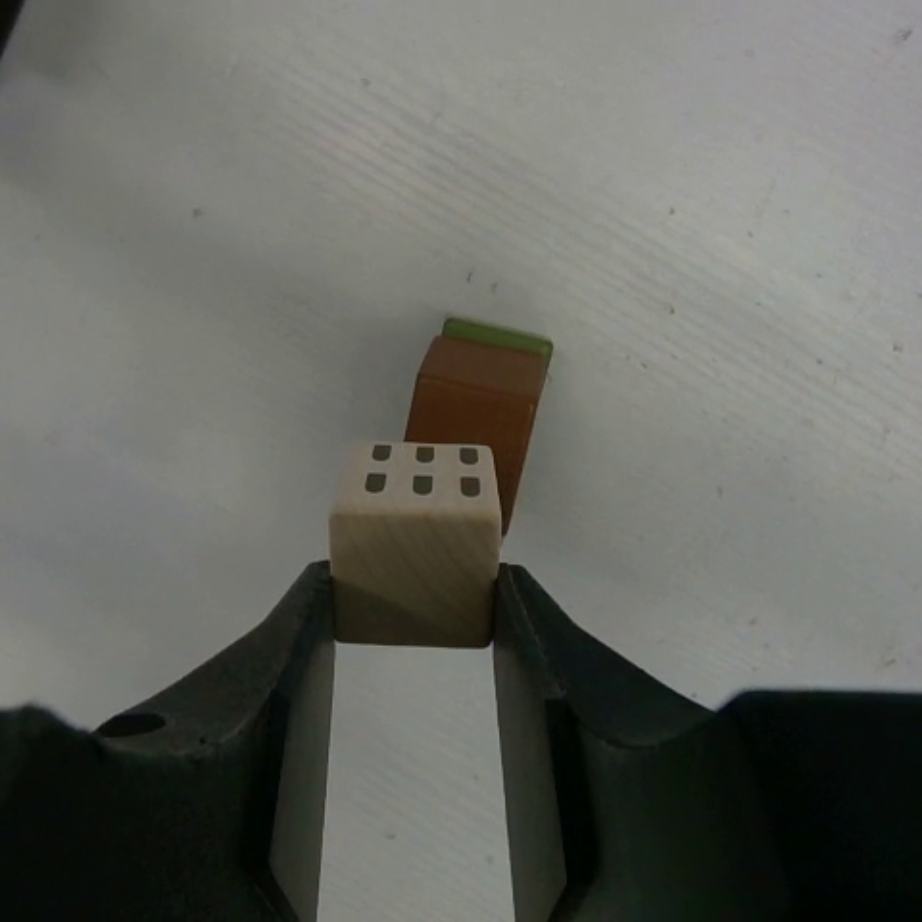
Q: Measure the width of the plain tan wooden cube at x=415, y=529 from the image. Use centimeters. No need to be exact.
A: 3 cm
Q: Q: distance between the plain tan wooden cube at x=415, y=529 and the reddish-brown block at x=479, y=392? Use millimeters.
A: 58 mm
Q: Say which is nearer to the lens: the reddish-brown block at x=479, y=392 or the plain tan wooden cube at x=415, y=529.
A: the plain tan wooden cube
